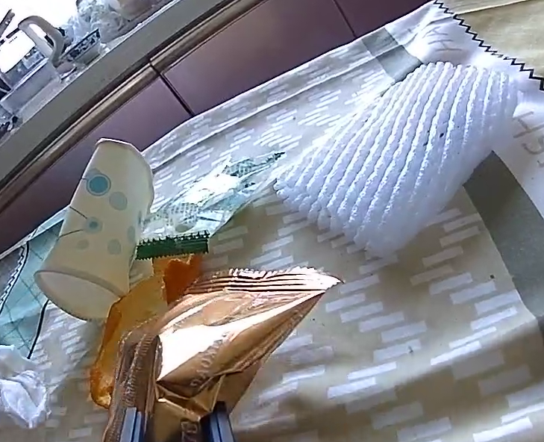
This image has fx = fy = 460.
[request] is there a tissue here
[reply] yes
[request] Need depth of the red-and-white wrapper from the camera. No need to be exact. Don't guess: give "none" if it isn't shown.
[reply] none
[request] How far is pixel [72, 432] from where the picture was taken? No need to be exact.
[reply] 19 cm
[request] Give a pixel on the gold snack wrapper, and its distance along the optical axis in centimeters. Don't guess: give "none" if it isn't shown.
[reply] [213, 345], 12 cm
[request] Camera distance of pixel [295, 411]? No need to be exact.
[reply] 14 cm
